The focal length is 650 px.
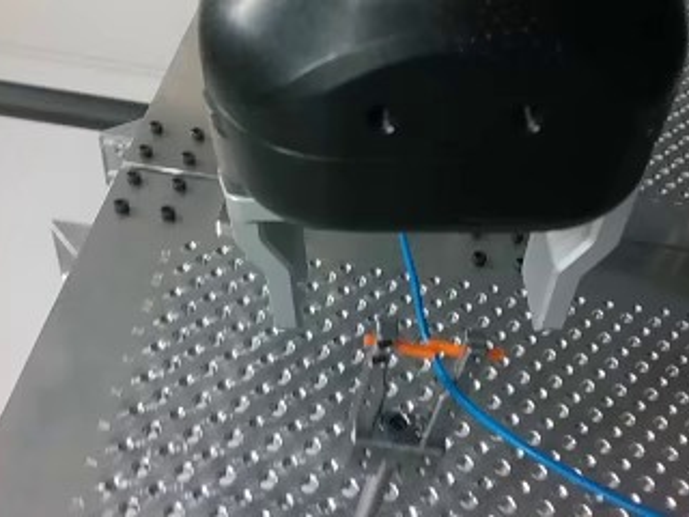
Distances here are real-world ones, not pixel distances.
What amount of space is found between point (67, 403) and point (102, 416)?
0.063 feet

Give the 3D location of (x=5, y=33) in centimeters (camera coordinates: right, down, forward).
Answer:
(-86.2, -57.2, 172.5)

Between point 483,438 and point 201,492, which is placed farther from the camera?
point 483,438

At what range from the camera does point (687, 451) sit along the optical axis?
1.185ft

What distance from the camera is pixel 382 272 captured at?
0.430 meters

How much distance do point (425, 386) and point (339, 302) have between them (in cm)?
7.6

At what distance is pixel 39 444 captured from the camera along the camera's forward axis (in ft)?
1.039

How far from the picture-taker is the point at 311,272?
16.54 inches

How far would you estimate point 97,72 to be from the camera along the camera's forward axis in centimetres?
176.0

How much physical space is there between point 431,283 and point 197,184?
17.8 cm

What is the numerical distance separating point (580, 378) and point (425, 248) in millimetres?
133

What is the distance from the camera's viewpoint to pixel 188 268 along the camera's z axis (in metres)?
0.411

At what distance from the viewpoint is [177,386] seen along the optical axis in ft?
1.142

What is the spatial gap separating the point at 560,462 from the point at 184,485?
0.638ft

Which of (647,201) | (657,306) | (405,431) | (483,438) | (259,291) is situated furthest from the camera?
(647,201)

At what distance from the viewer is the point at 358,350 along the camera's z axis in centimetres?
38.1

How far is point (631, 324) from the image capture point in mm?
426

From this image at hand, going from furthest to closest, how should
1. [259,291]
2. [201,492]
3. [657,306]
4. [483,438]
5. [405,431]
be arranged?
[657,306] → [259,291] → [483,438] → [201,492] → [405,431]

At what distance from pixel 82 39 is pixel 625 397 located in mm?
1713

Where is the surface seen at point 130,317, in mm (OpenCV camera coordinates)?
(-121, 34, 376)

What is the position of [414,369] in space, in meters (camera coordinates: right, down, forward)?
(0.041, 0.065, 0.377)

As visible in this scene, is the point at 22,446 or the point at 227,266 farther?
the point at 227,266

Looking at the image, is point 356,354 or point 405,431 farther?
point 356,354
